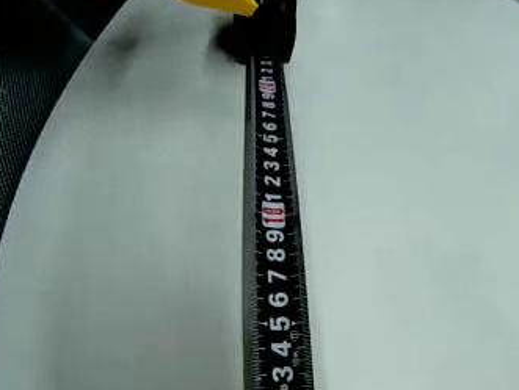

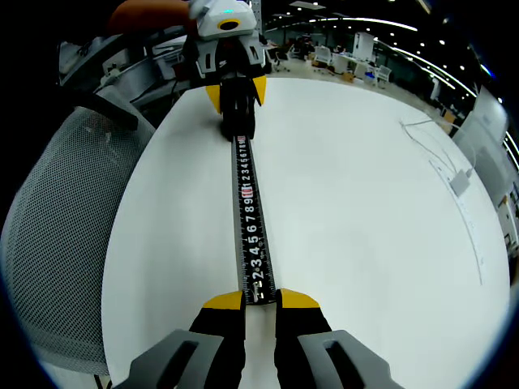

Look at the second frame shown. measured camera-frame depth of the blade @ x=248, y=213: 15.3cm.
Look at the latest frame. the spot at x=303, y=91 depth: 33.3cm.
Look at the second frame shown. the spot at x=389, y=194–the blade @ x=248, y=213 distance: 16.7cm.
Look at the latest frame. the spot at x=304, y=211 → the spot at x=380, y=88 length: 465.7cm.
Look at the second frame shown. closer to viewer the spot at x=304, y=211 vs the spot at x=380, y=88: The spot at x=304, y=211.
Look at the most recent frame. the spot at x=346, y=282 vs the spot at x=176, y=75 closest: The spot at x=346, y=282.
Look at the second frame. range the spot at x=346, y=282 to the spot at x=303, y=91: 39.9cm.
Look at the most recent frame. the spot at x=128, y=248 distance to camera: 13.7cm.
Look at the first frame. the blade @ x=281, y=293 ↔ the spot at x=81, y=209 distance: 12.2cm.
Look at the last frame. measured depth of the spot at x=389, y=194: 16.4cm.
